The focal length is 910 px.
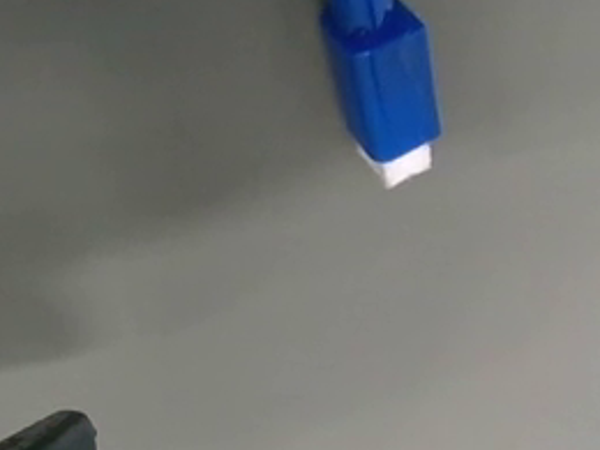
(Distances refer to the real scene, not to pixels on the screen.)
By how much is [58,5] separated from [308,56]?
0.04 meters

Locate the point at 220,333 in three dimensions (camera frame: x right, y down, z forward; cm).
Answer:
(-1.5, 2.1, 17.9)

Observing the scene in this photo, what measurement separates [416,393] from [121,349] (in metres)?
0.09

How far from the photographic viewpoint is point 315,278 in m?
0.18

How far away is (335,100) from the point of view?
0.15 meters

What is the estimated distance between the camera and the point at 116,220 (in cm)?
14.7

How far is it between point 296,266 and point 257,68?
0.05 metres

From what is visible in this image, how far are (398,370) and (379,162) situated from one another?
0.09 m

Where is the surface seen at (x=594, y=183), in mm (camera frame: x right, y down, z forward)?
(67, -10, 202)

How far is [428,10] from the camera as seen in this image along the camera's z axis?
5.73 inches

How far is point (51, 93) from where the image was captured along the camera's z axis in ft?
0.41

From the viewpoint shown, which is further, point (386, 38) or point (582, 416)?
point (582, 416)

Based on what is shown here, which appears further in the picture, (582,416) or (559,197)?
(582,416)

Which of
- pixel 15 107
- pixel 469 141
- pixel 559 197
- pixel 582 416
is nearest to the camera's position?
pixel 15 107

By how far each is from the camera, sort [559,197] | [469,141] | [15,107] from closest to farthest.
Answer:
1. [15,107]
2. [469,141]
3. [559,197]

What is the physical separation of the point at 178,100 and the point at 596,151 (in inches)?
3.94

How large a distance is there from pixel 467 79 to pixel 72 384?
0.297ft

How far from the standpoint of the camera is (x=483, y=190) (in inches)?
7.28

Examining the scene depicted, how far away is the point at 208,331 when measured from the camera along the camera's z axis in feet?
0.58

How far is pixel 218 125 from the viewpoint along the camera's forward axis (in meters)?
0.14

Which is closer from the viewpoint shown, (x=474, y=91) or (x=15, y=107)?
(x=15, y=107)

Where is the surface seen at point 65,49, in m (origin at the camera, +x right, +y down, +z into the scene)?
(-0.030, -0.022, 0.123)

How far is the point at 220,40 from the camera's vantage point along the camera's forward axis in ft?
0.43
